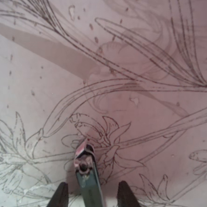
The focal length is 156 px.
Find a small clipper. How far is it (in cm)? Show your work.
Pixel: (91, 193)
Endpoints: (79, 185), (99, 181)
Size in pixels = √((99 − 79)² + (185 − 181)²) = 20 px
Physical size ≈ 1.2 cm
Distance = focal length × physical size ÷ size in pixels = 156 × 1.2 ÷ 20 = 9.4 cm
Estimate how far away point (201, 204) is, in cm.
10.4
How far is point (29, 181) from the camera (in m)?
0.10
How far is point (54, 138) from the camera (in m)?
0.09
